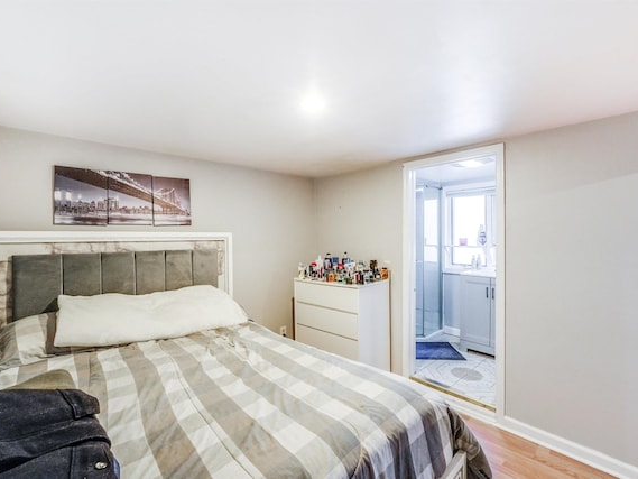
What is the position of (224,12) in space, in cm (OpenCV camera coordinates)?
(-31, -76, 101)

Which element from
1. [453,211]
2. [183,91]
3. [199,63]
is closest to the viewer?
[199,63]

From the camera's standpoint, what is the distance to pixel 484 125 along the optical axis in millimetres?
2003

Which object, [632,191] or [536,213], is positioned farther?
[536,213]

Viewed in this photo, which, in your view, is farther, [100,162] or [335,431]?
[100,162]

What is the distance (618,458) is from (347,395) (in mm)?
1891

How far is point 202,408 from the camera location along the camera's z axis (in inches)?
49.3

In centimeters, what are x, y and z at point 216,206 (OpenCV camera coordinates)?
(-102, -33, 304)

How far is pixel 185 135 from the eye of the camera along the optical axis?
7.32ft

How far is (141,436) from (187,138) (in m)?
1.95

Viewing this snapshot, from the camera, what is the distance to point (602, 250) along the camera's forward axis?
187cm

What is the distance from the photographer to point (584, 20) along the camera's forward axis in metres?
1.03

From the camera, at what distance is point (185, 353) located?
1.81m

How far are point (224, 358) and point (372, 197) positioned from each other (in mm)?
2160

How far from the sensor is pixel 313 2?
96cm

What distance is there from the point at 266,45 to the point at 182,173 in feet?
6.42

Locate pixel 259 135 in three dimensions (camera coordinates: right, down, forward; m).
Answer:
(-0.43, -0.77, 2.23)

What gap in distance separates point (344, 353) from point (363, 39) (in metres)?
2.50

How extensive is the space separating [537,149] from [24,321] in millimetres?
3558

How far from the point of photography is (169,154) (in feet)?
8.98

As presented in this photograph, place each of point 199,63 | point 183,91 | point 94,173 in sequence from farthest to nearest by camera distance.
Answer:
point 94,173 > point 183,91 > point 199,63

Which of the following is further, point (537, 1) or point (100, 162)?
point (100, 162)

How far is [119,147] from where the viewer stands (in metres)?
2.49
